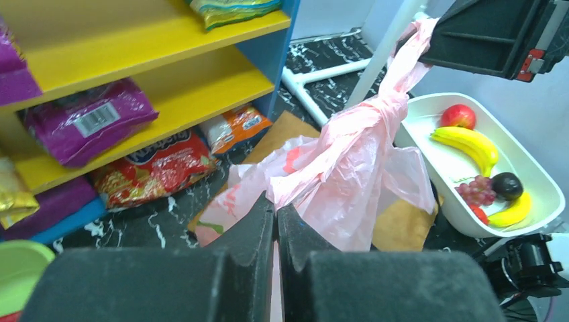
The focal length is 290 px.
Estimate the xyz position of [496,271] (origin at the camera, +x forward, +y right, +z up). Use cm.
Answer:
(51.8, 39.2, -19.4)

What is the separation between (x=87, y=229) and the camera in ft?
1.55

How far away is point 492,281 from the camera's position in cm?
52.3

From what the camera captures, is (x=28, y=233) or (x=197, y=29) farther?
(x=28, y=233)

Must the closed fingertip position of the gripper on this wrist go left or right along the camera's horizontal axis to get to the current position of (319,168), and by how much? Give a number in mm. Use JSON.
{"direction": "right", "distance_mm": 23}

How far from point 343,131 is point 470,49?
0.14 metres

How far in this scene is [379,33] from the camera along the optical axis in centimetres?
96.1

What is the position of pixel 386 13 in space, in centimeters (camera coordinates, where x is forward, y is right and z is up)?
(91.8, 34.3, 47.9)

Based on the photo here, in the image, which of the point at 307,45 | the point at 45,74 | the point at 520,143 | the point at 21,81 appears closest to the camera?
the point at 21,81

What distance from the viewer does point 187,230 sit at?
0.50 meters

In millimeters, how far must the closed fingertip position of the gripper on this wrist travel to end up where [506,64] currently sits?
197

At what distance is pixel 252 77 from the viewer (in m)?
0.54

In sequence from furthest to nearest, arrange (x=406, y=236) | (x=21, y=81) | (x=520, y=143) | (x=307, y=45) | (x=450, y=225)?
(x=307, y=45) > (x=520, y=143) > (x=450, y=225) > (x=406, y=236) > (x=21, y=81)

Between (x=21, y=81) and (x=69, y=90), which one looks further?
(x=69, y=90)

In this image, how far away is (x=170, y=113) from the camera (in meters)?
0.46

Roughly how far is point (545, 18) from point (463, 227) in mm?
498

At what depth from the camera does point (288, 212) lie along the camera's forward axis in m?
0.11

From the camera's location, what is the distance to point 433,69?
2.741 ft

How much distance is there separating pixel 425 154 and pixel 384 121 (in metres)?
0.49

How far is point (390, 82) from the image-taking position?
0.677 feet

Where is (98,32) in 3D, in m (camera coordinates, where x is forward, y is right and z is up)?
(0.333, -0.211, 0.153)

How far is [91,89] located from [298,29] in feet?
2.21

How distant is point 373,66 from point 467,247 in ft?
1.38

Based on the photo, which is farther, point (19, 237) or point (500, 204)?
point (500, 204)

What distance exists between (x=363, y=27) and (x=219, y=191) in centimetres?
82.1

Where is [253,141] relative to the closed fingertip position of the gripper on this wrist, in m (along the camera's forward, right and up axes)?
(0.486, -0.055, 0.066)

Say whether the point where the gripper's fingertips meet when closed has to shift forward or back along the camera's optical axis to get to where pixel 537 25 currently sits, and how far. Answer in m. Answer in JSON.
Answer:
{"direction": "forward", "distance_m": 0.038}
